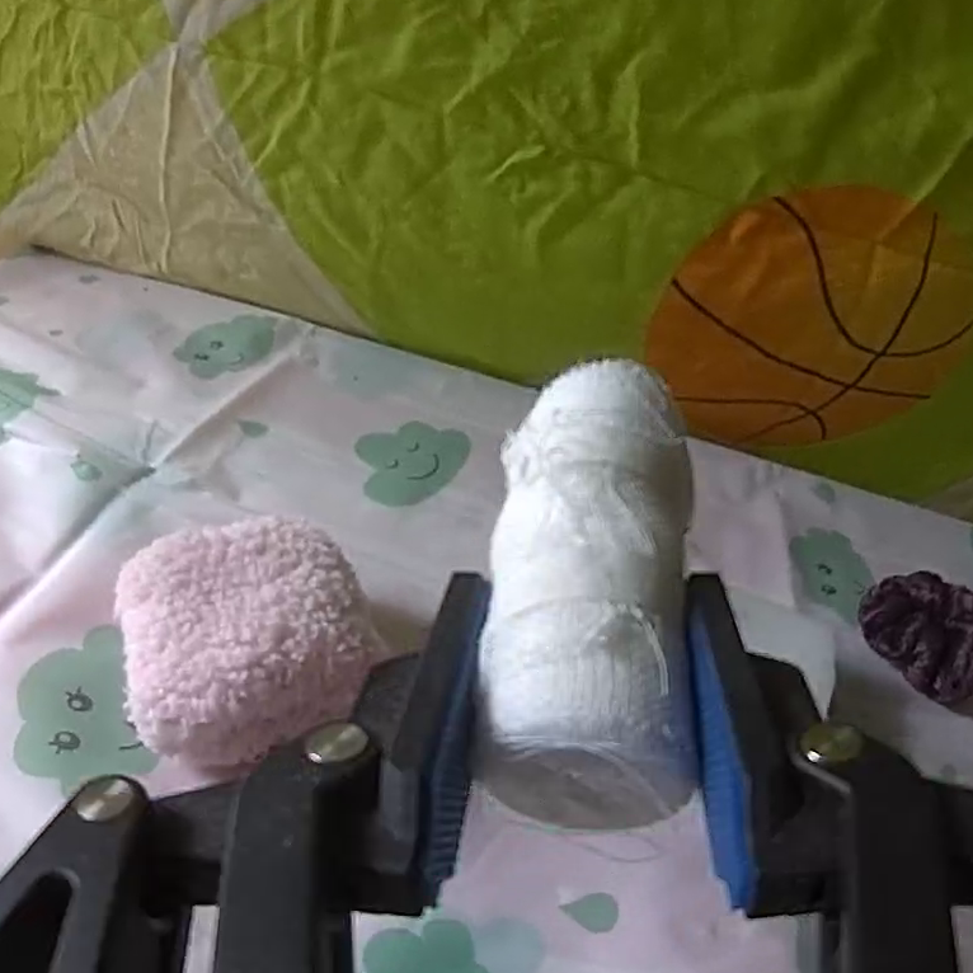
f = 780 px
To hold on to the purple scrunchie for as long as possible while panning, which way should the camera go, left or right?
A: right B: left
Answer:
A
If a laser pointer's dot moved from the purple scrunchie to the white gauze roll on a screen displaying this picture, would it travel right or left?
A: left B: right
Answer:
A
